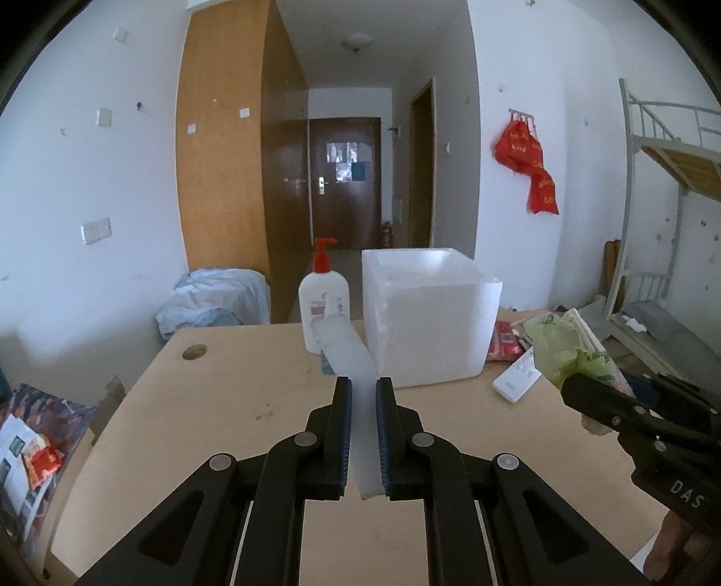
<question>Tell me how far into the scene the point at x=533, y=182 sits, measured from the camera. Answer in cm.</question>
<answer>134.4 centimeters</answer>
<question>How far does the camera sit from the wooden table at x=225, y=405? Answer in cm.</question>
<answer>35.9 centimeters</answer>
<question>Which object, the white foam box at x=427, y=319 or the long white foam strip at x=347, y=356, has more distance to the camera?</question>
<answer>the white foam box</answer>
